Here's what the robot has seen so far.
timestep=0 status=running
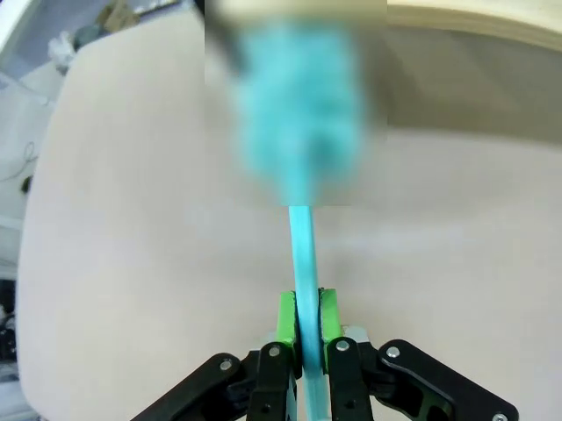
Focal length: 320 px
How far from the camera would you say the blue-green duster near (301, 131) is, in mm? 131 millimetres.
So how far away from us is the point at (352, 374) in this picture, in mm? 88 millimetres.
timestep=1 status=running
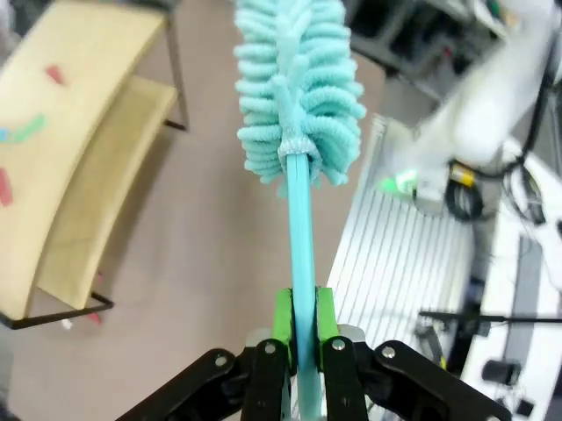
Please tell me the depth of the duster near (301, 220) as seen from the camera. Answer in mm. 133 millimetres.
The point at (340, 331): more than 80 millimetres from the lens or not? Yes.
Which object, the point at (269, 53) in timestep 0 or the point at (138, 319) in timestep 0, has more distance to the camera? The point at (138, 319) in timestep 0.
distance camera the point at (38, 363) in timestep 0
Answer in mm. 315 millimetres.
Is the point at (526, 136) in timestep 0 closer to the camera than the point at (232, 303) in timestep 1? Yes.
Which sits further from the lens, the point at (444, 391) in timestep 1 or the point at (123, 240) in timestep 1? The point at (123, 240) in timestep 1.
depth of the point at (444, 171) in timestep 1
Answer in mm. 841 millimetres.
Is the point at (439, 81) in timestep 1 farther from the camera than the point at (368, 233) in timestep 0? Yes.
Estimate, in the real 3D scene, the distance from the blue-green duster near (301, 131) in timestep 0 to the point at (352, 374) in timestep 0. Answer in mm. 95 millimetres.
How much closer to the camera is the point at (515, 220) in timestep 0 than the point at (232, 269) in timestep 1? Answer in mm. 387 millimetres.
